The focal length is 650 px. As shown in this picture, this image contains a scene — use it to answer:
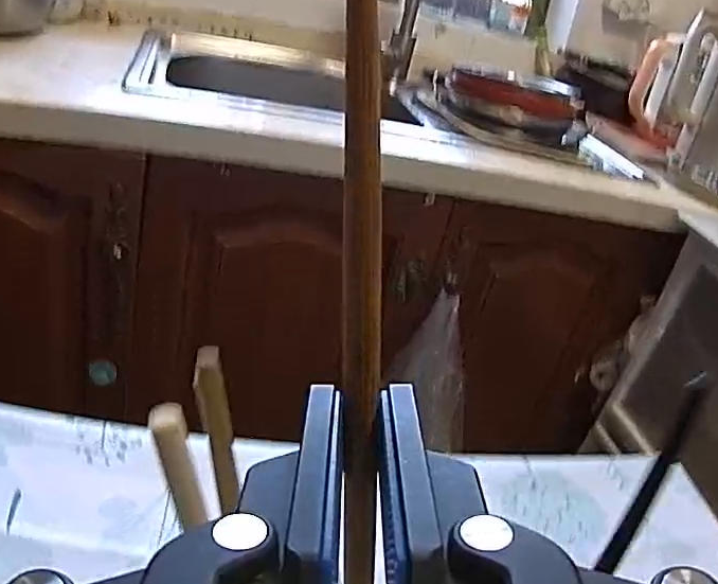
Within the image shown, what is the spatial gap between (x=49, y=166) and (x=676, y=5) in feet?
4.294

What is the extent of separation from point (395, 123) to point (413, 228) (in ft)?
0.557

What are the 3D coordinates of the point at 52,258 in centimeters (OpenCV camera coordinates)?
(-35.7, -3.5, 70.1)

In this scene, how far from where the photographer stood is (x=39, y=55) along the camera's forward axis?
30.20 inches

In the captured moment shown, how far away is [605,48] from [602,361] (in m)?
0.728

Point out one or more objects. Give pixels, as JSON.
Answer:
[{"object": "long brown stick", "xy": [359, 181]}]

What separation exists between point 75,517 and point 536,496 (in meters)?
0.315

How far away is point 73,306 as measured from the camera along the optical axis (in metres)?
0.740

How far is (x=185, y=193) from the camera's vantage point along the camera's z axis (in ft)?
2.324

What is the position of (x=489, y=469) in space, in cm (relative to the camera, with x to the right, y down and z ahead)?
(9.7, 13.3, 46.8)

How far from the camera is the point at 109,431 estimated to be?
15.81 inches

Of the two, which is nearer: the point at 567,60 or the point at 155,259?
the point at 155,259

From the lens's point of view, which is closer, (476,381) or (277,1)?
(476,381)

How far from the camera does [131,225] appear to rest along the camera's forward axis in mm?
708

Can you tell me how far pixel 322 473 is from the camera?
0.315ft

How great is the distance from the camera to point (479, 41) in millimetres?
1286

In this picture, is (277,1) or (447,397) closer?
(447,397)

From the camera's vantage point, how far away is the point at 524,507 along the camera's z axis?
0.441 metres
